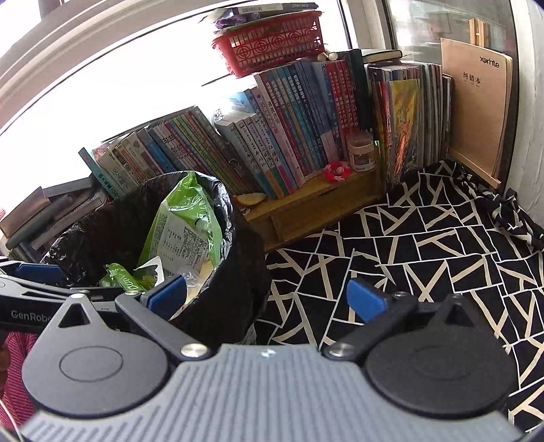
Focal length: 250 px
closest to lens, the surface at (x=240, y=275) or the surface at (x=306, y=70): surface at (x=240, y=275)
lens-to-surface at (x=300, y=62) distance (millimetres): 381
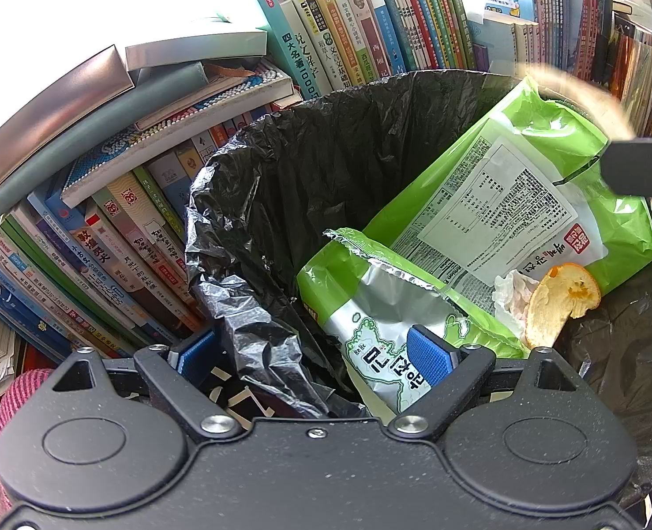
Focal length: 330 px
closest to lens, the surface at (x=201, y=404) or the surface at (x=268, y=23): surface at (x=201, y=404)
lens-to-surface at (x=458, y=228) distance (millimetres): 250
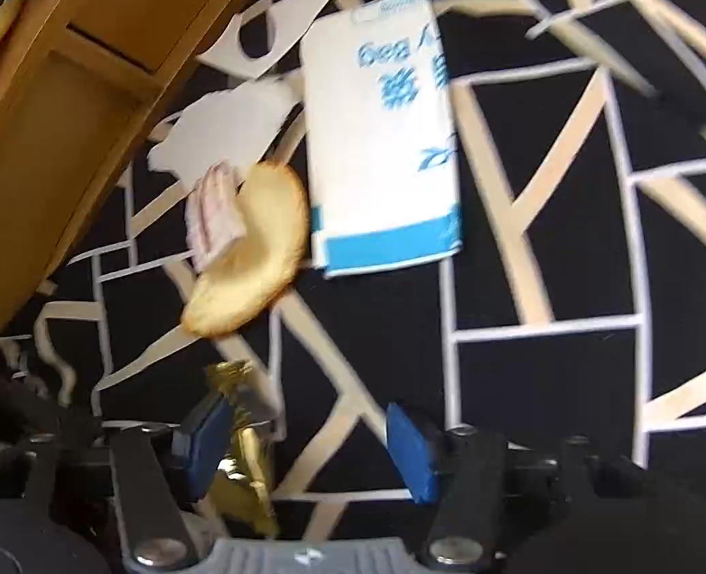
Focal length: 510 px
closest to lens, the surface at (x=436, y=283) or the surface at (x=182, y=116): surface at (x=436, y=283)
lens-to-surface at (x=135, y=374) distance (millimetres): 222
